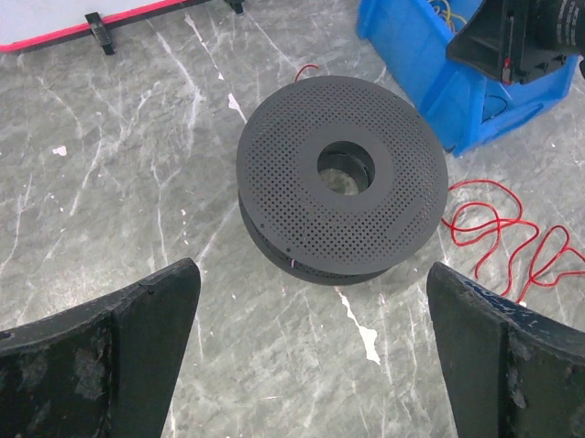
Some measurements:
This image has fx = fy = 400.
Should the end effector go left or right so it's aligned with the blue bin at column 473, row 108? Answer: right
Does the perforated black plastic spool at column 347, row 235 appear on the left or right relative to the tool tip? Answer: right
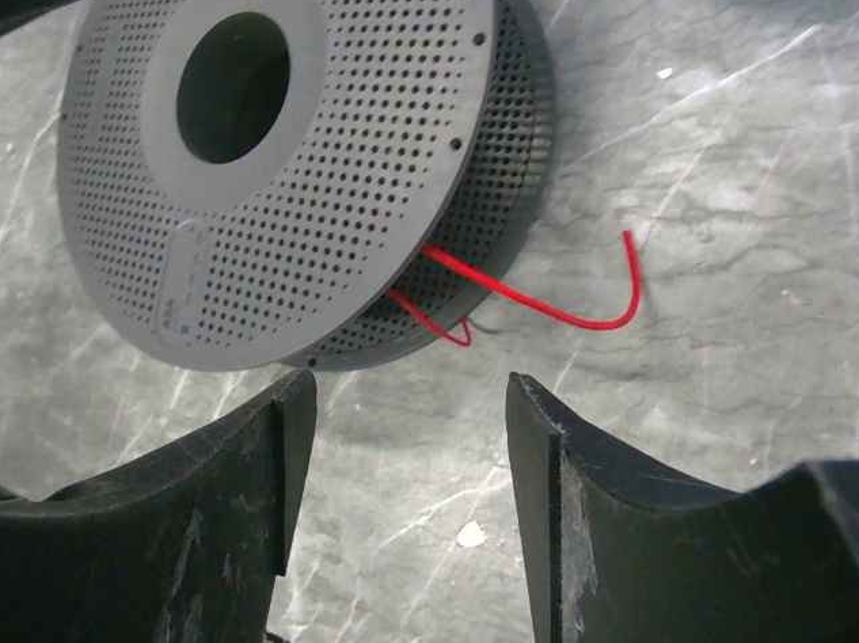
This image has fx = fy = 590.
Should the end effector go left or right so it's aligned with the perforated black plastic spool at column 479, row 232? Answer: right
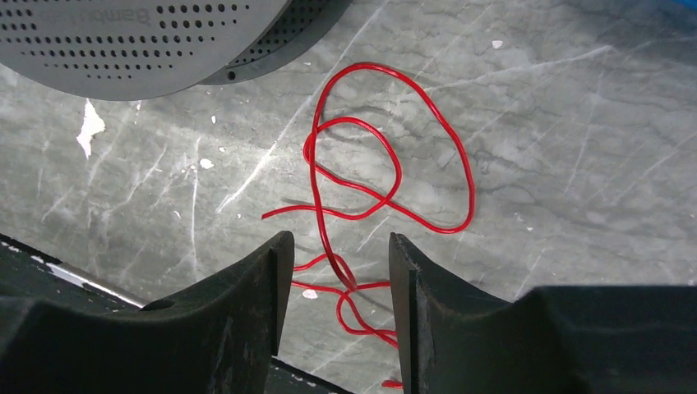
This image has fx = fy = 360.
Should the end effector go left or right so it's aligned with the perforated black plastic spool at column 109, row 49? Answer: left
